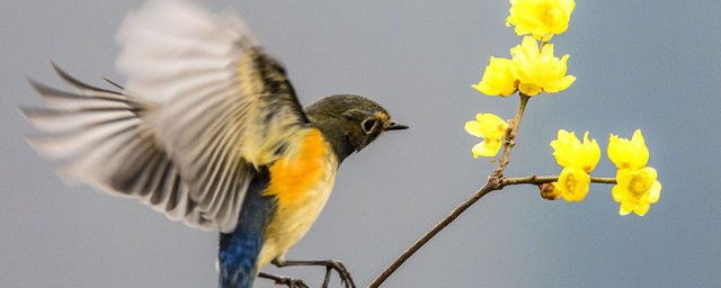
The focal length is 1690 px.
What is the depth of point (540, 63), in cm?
56.4
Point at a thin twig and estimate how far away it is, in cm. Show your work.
Location: (550, 180)
Edges: (500, 181), (615, 180)
Apparent size = sqrt((615 - 500)^2 + (181 - 180)^2) = 115 px
Actual size: about 3.7 cm
Distance = focal length * actual size / apparent size = 1690 * 3.7 / 115 = 54.4 cm
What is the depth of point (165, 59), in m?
0.52
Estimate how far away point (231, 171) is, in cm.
58.4
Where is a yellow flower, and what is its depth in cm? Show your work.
Location: (540, 68)
Edges: (513, 47), (566, 88)
Apparent size = sqrt((566 - 513)^2 + (88 - 47)^2) = 67 px
Actual size: about 2.2 cm
Distance = focal length * actual size / apparent size = 1690 * 2.2 / 67 = 55.5 cm
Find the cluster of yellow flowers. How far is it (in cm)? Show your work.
Location: (624, 160)
Edges: (553, 155), (660, 185)
Apparent size = sqrt((660 - 553)^2 + (185 - 155)^2) = 111 px
Actual size: about 3.7 cm
Distance = focal length * actual size / apparent size = 1690 * 3.7 / 111 = 56.3 cm
